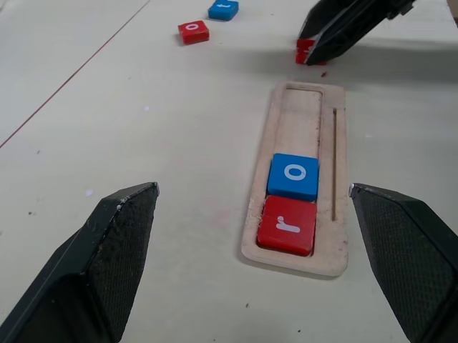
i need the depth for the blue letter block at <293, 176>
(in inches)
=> I'd say 7.3 in.
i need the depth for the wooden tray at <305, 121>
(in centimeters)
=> 22.7 cm, roughly.
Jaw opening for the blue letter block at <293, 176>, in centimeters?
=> 3.1 cm or so.
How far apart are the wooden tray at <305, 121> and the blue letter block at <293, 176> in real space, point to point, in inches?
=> That's roughly 2.6 in.
